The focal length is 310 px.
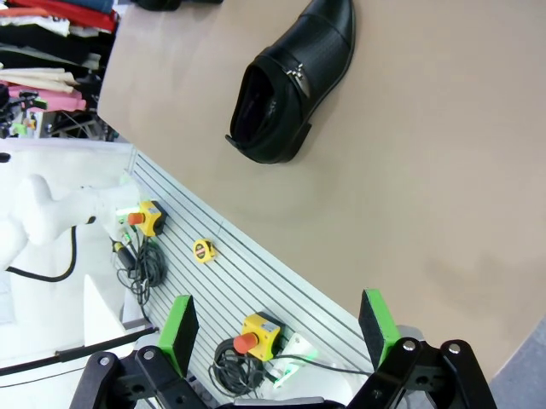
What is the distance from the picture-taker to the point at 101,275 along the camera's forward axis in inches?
86.32

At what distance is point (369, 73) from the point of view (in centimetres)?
35.8

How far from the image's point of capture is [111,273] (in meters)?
2.263

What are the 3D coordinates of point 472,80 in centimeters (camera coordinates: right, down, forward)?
(22.7, -14.8, 28.1)

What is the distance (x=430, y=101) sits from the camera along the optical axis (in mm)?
316

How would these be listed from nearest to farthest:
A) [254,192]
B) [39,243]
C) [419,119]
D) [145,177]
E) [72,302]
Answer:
1. [419,119]
2. [254,192]
3. [39,243]
4. [145,177]
5. [72,302]

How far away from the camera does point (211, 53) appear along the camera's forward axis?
0.534 metres

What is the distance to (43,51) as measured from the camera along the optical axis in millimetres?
1136

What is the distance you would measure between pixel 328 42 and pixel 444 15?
0.156m

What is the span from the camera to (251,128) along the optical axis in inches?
15.30

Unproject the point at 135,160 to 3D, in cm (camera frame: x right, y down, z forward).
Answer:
(-47.4, -16.9, 98.7)

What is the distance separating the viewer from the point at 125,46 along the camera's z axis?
761mm

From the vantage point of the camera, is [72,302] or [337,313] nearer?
[337,313]

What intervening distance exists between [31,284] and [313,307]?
2.135 m

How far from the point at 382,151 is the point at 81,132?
11.401 feet

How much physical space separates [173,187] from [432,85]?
72.4 centimetres

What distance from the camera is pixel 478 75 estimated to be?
0.904 ft

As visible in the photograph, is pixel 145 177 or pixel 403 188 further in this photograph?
pixel 145 177

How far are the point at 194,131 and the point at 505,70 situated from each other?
1.713 ft

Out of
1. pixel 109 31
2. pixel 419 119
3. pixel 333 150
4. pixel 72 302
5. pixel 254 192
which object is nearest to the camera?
pixel 419 119

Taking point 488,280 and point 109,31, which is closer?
point 488,280

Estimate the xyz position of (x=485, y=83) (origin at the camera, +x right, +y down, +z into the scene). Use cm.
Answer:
(24.0, -14.4, 27.2)

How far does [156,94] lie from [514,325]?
30.92 inches
